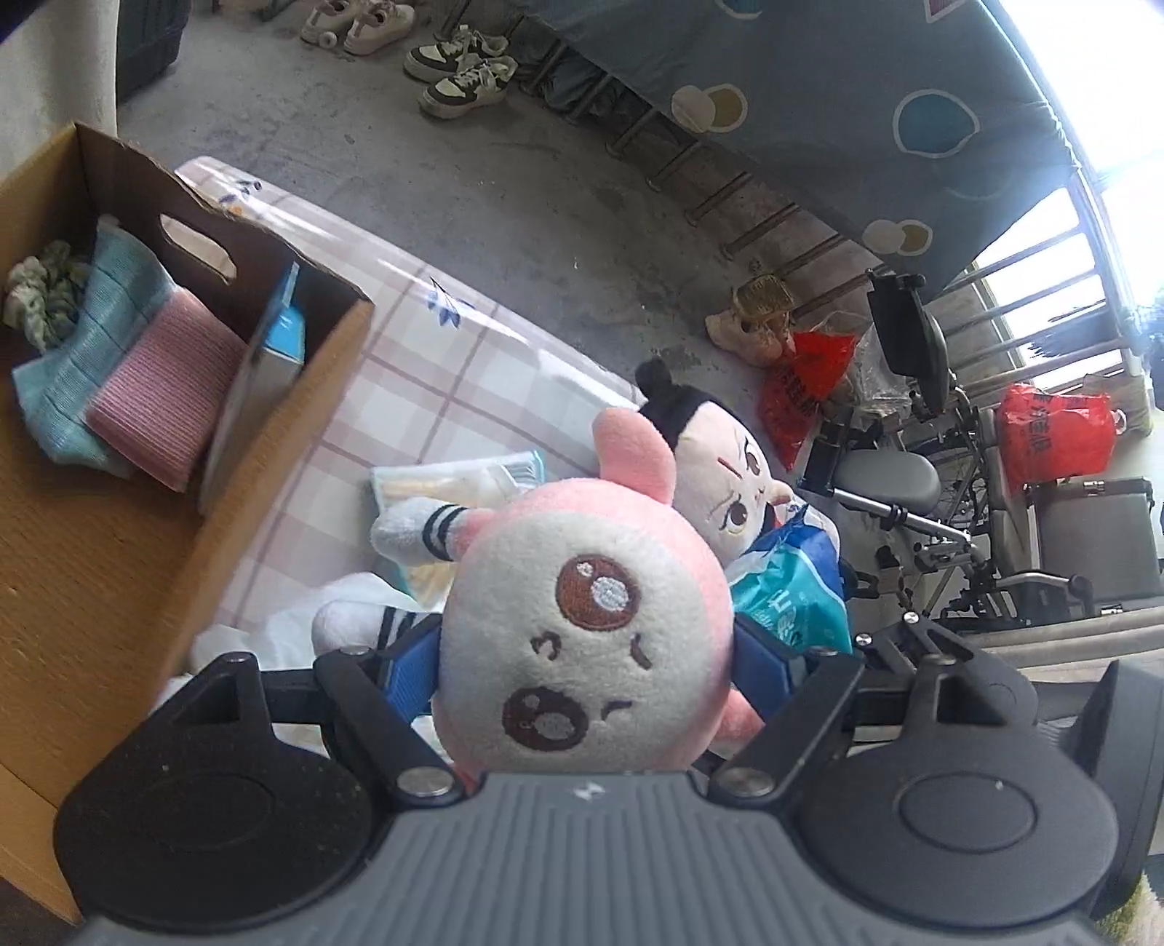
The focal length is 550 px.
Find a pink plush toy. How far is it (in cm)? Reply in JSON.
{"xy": [588, 629], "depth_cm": 10.9}
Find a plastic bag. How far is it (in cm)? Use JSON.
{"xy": [794, 388], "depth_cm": 131.4}
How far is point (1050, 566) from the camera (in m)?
1.115
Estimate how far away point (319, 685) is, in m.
0.083
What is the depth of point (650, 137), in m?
1.292
